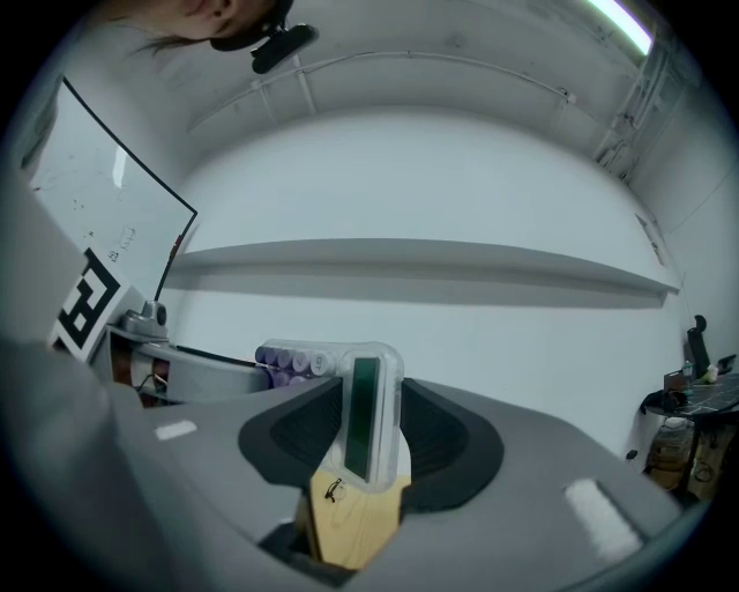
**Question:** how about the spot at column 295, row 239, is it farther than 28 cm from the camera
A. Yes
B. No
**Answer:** A. Yes

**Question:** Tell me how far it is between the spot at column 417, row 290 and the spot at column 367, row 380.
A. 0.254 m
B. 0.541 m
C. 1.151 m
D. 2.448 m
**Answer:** B. 0.541 m

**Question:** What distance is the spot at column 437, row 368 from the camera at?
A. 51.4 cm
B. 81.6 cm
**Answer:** A. 51.4 cm

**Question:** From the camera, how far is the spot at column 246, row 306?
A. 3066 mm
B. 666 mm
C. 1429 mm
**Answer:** B. 666 mm

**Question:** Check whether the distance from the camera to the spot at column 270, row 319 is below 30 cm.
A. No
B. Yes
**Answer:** A. No

